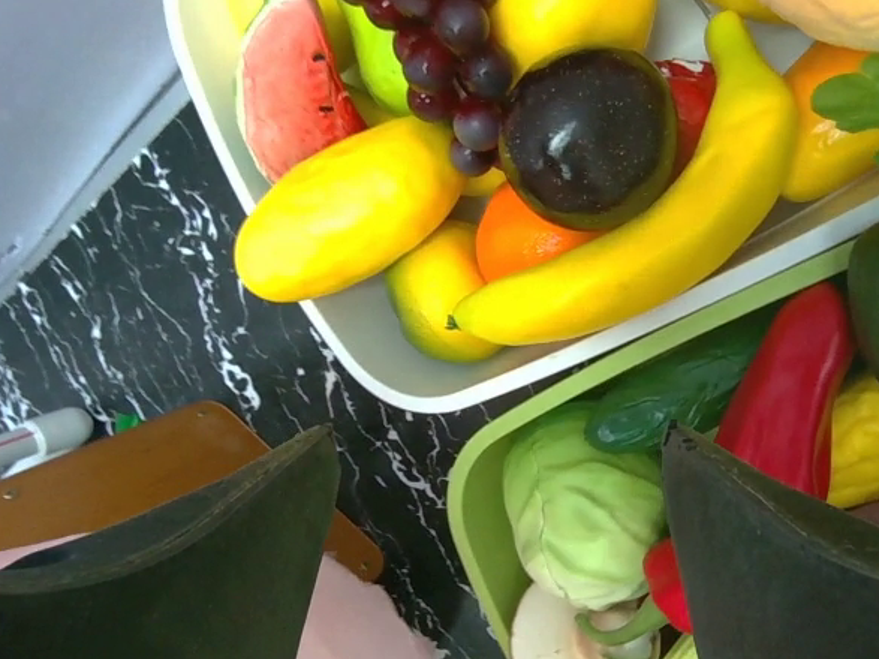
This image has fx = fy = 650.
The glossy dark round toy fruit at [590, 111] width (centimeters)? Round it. About 6 cm across.
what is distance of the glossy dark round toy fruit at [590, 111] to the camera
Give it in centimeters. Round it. Roughly 21 cm.
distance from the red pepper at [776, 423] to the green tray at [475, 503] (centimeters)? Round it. Straight line: 16 cm.
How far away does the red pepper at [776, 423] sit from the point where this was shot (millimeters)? Maybe 229 mm.
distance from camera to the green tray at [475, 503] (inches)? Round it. 13 in from the camera.
